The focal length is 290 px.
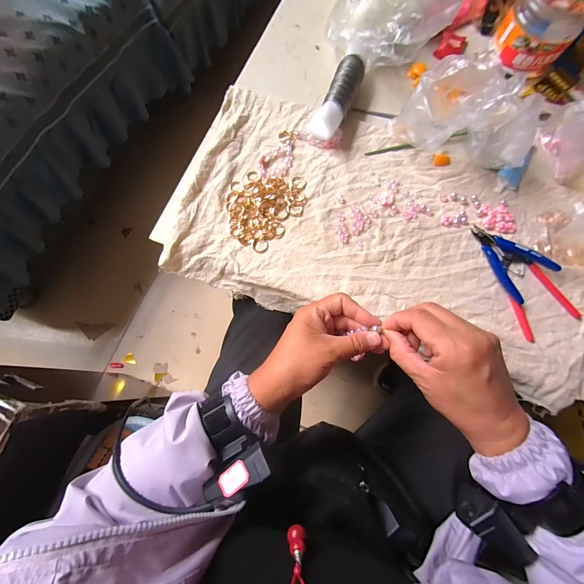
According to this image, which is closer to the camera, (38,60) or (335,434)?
(335,434)

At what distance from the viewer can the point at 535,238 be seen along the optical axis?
0.428 meters

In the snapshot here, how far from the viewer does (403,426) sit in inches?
17.73

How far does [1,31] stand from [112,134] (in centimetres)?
26.6

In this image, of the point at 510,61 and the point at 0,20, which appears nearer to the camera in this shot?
the point at 510,61

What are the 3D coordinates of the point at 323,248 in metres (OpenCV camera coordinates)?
(0.045, -0.062, 0.417)

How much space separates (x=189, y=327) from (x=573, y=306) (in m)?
0.871

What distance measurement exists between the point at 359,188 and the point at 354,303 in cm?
21.8

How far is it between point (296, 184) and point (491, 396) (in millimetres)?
356

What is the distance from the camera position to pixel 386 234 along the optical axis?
426mm

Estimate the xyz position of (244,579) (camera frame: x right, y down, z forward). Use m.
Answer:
(-0.034, 0.205, 0.208)

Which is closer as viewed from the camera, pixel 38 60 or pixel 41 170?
pixel 38 60

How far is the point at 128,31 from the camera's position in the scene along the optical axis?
29.33 inches

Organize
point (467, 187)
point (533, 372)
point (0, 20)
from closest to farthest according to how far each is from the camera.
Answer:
1. point (533, 372)
2. point (467, 187)
3. point (0, 20)

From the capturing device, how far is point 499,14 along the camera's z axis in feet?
1.692

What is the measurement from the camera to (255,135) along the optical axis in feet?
1.510

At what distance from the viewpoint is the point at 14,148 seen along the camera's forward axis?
62.4 cm

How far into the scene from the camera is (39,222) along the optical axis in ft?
2.488

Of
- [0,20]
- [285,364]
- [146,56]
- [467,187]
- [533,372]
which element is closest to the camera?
[285,364]

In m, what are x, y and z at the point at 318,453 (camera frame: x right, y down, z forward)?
(0.032, 0.195, 0.351)

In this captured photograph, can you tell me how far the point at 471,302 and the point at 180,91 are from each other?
1076mm

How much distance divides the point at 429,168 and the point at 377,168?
0.082 m

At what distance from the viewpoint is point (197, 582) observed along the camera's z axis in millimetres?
198
